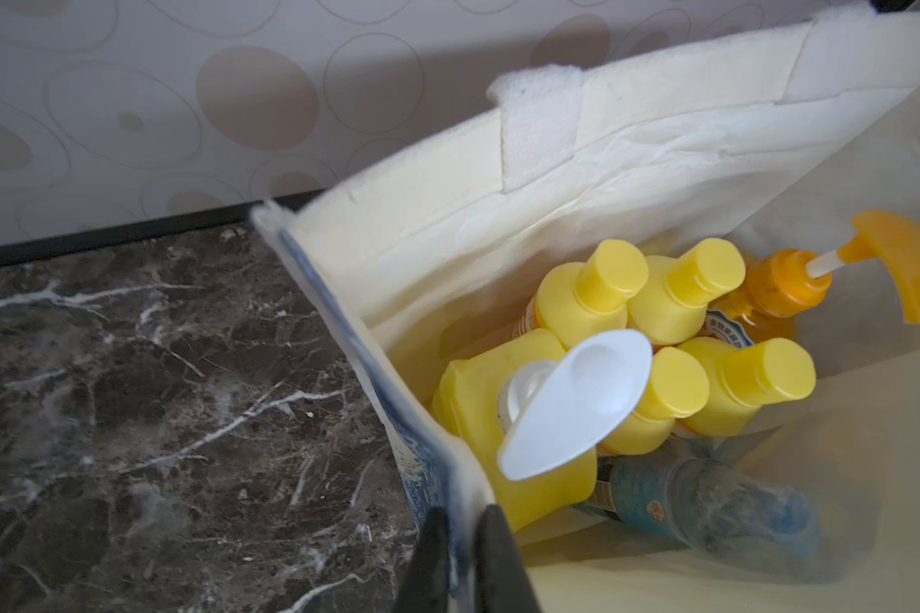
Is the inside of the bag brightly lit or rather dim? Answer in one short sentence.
The inside of the bag is rather dim, with soft, muted light.
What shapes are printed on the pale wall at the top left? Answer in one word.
Ovals
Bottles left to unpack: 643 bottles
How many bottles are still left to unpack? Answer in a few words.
643 bottles
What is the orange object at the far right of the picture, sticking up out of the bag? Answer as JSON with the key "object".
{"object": "pump dispenser"}
